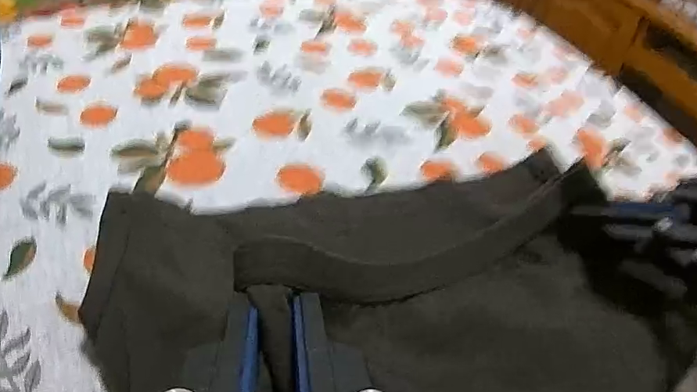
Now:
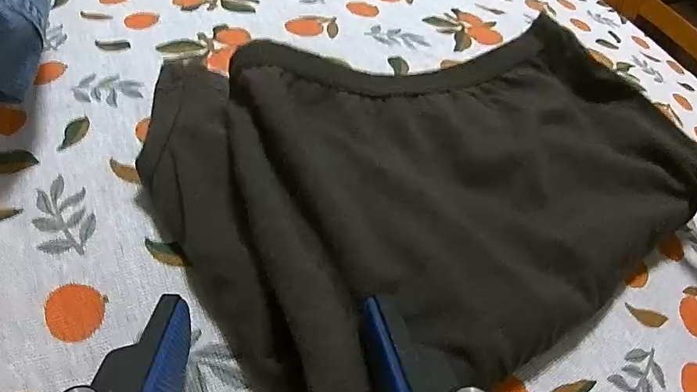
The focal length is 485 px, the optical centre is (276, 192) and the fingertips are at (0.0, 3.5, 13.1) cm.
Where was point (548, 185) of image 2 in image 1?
[523, 328]
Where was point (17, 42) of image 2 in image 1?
out of view
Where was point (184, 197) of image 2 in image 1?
[130, 353]
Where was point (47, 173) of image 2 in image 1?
out of view
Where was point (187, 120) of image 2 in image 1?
[133, 262]
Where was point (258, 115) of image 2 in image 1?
[211, 263]
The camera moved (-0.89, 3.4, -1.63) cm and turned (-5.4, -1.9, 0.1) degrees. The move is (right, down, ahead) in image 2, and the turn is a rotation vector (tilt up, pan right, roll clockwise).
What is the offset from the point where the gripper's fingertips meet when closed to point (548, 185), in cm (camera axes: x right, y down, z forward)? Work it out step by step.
Match in image 1: (523, 328)
Lens distortion: too large to triangulate
Estimated depth ≈ 16.4 cm
Right of the camera ≈ 10.4 cm
Down from the camera ≈ -0.2 cm
From the fingertips = (right, down, depth) − fingertips = (10.4, -0.2, 16.4) − (0.0, 3.5, 13.1) = (10.4, -3.7, 3.3) cm
Would closing now pinch that exact spot? no
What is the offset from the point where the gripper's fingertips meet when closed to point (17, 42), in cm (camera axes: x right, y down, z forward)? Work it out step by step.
Match in image 1: out of view, so can't triangulate
Estimated depth ≈ 14.4 cm
Right of the camera ≈ -8.9 cm
Down from the camera ≈ -5.1 cm
From the fingertips = (right, down, depth) − fingertips = (-8.9, -5.1, 14.4) − (0.0, 3.5, 13.1) = (-8.9, -8.6, 1.3) cm
Would closing now pinch that exact spot? no
